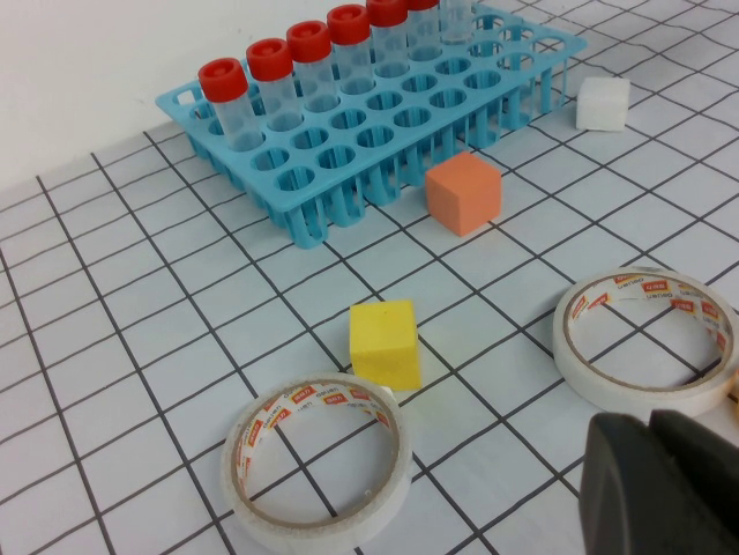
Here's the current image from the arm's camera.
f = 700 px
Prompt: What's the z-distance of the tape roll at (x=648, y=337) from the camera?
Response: 0.381 metres

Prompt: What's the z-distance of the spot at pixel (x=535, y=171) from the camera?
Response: 0.504 metres

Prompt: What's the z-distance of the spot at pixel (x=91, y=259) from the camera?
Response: 0.500 metres

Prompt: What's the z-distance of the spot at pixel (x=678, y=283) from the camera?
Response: 0.386 metres

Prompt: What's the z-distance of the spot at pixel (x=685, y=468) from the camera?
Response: 0.094 metres

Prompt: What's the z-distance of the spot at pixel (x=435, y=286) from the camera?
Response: 0.432 metres

